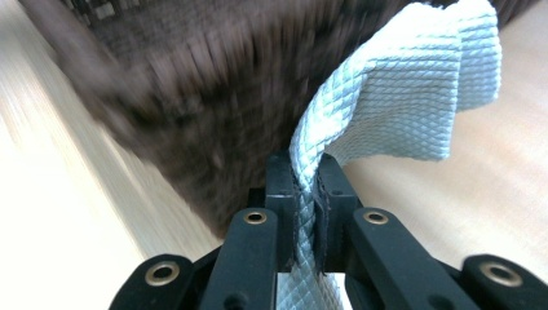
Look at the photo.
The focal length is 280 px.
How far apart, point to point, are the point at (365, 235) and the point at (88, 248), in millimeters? Around 167 millimeters.
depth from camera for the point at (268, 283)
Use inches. Close to 2.0 inches.
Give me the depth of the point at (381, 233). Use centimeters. 6.4 centimeters, roughly.
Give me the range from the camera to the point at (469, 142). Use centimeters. 18.7 centimeters from the camera.
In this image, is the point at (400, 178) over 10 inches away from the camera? no
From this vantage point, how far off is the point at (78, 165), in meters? Approximately 0.194 meters.
